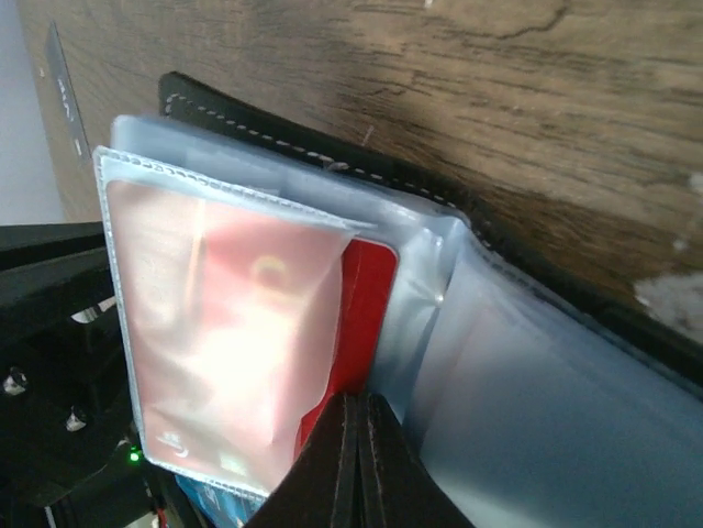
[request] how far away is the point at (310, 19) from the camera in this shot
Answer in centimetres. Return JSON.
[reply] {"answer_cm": 9.1}
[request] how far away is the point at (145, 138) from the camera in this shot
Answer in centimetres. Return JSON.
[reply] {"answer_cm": 7.7}
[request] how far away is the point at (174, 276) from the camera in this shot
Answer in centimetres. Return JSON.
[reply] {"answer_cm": 8.5}
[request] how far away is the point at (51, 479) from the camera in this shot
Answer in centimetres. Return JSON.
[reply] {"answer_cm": 11.8}
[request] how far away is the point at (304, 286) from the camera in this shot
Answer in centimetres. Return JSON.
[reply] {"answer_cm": 7.9}
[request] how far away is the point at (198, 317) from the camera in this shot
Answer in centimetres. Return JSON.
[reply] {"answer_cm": 8.9}
